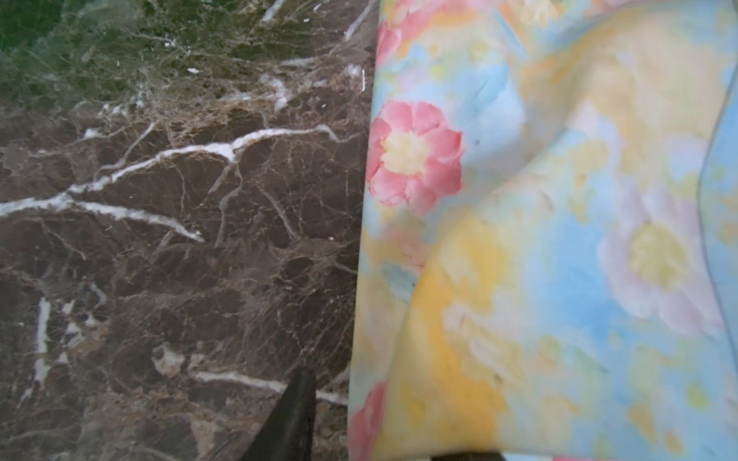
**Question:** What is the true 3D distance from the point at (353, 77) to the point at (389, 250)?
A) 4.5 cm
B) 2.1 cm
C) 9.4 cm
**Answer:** C

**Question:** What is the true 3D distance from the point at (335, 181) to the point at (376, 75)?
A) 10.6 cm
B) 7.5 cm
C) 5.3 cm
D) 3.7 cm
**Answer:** C

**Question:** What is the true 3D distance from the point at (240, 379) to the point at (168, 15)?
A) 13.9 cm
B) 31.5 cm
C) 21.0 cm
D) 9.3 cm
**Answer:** C

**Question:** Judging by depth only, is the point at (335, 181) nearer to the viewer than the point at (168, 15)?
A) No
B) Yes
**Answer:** B

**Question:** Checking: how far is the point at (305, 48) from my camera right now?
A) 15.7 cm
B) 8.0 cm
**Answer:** A

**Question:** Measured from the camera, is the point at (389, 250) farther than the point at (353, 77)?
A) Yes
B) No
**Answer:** B

